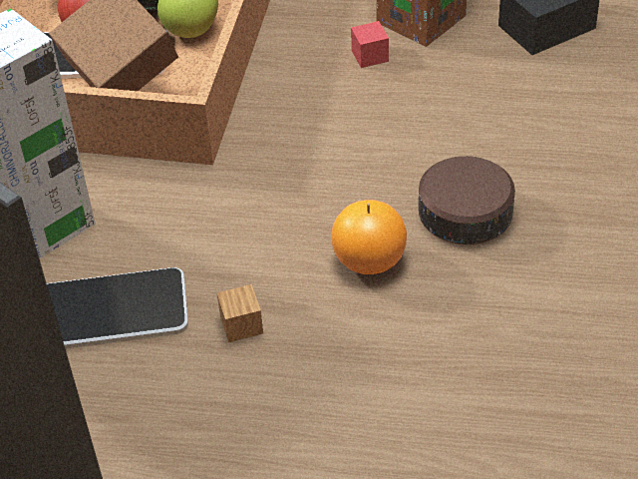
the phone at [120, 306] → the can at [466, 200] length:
31 cm
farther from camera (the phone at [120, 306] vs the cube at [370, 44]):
the cube
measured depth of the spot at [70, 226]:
117 cm
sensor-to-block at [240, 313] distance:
107 cm
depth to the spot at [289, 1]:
141 cm
